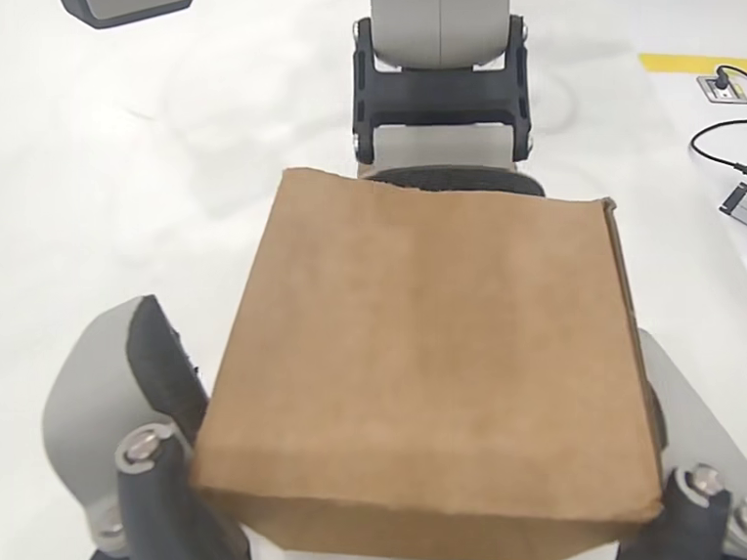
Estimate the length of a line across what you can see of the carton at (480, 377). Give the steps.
Actual size ≈ 8.3 cm
Edge pixels: (225, 352), (649, 394)
Apparent size = sqrt((649 - 225)^2 + (394 - 352)^2) = 426 px
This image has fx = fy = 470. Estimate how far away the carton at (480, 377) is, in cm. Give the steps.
Depth = focal length * actual size / apparent size = 470 * 8.3 / 426 = 9.2 cm
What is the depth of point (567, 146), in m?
0.258
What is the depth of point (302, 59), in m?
0.286
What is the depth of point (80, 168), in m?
0.226
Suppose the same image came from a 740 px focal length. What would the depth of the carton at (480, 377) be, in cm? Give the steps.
Depth = focal length * actual size / apparent size = 740 * 8.3 / 426 = 14.4 cm
